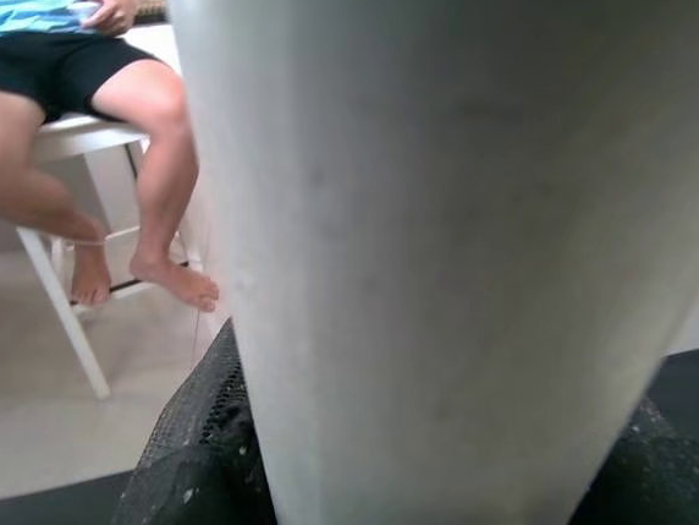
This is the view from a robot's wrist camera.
Measure how far the person seen at (66, 67) and the leg seen at (445, 240) are from each other. Roughly is fine. Tell me briefly.
Answer:
Estimated: 116 cm.
Measure how far the point at (66, 122) and the point at (375, 49) are from each other. Roughly is fine. Tell me briefly.
Answer:
Estimated: 114 cm.
Measure how far the point at (86, 14) and the point at (234, 63) are from each other. Roughly is fine. Tell me briefly.
Answer:
Estimated: 120 cm.
Measure how far the point at (502, 260) and the point at (664, 28) are from each other. Roughly is fine. Tell me briefly.
Answer:
Estimated: 2 cm.
What's the range from the camera to the leg seen at (445, 240)? Roughly is fine. Tell me briefly.
Answer:
Depth: 5 cm.
Tell me whether the person seen at (66, 67) is closer to the camera than the point at (664, 28).
Answer:
no
Camera-to-point at (375, 49) range? Roughly is fine. Tell me briefly.
Answer:
It's 4 cm away.
